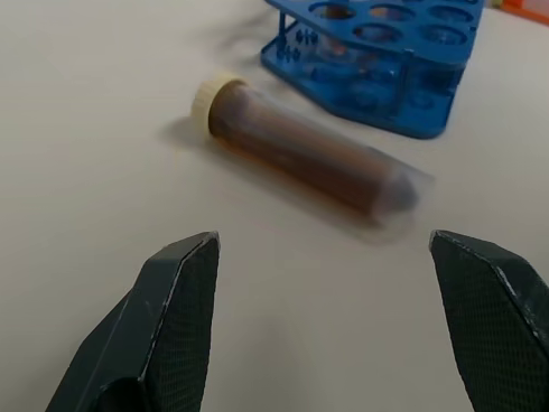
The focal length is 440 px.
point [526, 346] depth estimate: 64 mm.
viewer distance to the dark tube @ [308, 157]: 195 mm.
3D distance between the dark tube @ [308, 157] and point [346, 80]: 92 mm.
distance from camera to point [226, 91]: 213 mm.
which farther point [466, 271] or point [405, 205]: Point [405, 205].
